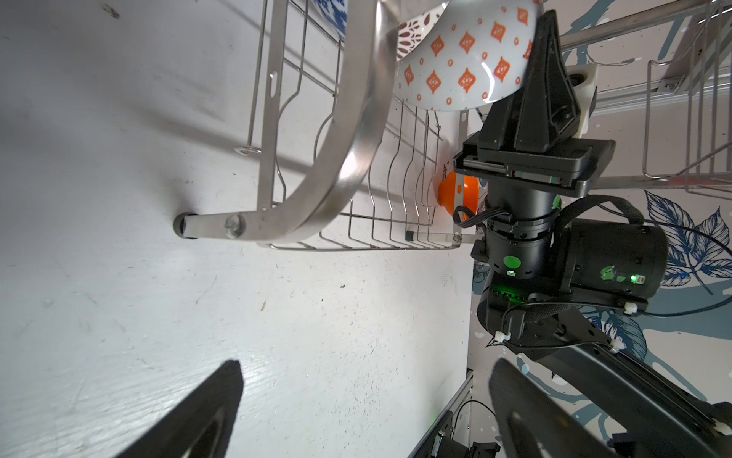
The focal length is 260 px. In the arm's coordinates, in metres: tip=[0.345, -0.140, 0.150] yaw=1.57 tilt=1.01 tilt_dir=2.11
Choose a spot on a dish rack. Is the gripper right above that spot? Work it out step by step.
Dish rack: pixel (359, 174)
Going straight down, the gripper lands at: (198, 303)
Error right in the picture: about -0.012 m (as if seen from straight overhead; perspective puts the point's pixel right of the landing spot)
Error up in the picture: about 0.065 m
Picture right, in the arm's axes = (cos(yaw), sin(yaw)) = (cos(1.57), sin(1.57)) = (0.001, 1.000)
Picture up, in the arm's axes = (-sin(yaw), cos(yaw)) = (-1.000, 0.001)
Move = error right * picture right + error up * picture up = -0.012 * (0.001, 1.000) + 0.065 * (-1.000, 0.001) = (-0.065, -0.012) m
Target = tip + move = (0.345, -0.140) + (-0.065, -0.012) = (0.280, -0.152) m
Length of the move = sqrt((-0.065)^2 + (-0.012)^2) = 0.066 m
Lined up (within 0.02 m)? 0.066 >= 0.02, so no
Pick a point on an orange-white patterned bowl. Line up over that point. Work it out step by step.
Orange-white patterned bowl: pixel (463, 69)
Going straight down, the gripper lands at: (198, 303)
Error right in the picture: about 0.102 m
Error up in the picture: about 0.144 m
Picture right, in the arm's axes = (cos(yaw), sin(yaw)) = (cos(1.57), sin(1.57)) = (0.001, 1.000)
Picture up, in the arm's axes = (-sin(yaw), cos(yaw)) = (-1.000, 0.001)
Move = error right * picture right + error up * picture up = 0.102 * (0.001, 1.000) + 0.144 * (-1.000, 0.001) = (-0.144, 0.102) m
Target = tip + move = (0.345, -0.140) + (-0.144, 0.102) = (0.201, -0.038) m
Length of the move = sqrt((-0.144)^2 + 0.102^2) = 0.176 m
Lined up already (within 0.02 m)? 0.176 >= 0.02, so no
